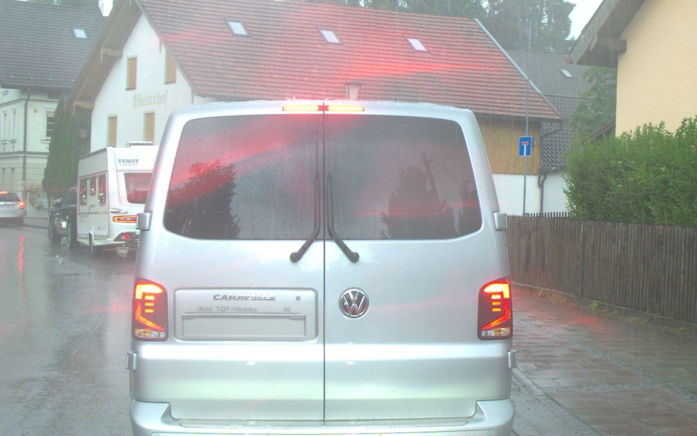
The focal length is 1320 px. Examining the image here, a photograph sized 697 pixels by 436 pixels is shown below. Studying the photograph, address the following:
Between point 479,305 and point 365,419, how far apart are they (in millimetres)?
731

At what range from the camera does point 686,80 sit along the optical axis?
21.4m

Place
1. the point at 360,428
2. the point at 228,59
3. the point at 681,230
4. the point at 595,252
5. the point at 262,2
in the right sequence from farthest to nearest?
the point at 262,2
the point at 228,59
the point at 595,252
the point at 681,230
the point at 360,428

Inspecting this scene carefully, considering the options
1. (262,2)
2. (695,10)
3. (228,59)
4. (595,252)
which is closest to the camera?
(595,252)

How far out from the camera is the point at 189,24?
1938 inches

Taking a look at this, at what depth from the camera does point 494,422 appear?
5912 mm

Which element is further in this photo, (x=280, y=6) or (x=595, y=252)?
(x=280, y=6)

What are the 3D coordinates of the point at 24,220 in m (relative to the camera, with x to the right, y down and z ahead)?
(-13.01, 0.11, 53.23)

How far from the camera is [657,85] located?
874 inches

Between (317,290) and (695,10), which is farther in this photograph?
(695,10)

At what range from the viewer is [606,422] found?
5799mm

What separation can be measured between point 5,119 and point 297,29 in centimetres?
3160

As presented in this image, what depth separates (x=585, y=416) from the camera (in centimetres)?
587

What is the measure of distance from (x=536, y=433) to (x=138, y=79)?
48.8 meters

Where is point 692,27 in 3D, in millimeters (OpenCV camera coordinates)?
(5558, -3062, 21363)

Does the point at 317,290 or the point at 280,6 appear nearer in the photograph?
the point at 317,290

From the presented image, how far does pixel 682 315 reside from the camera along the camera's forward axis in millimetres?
14201

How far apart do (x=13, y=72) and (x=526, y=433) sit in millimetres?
66244

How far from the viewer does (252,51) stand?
48.9 m

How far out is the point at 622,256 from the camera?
53.0 feet

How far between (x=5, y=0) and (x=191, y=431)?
240 ft

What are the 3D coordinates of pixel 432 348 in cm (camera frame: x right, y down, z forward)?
(38, 59, 600)

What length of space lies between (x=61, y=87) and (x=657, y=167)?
57.6 m
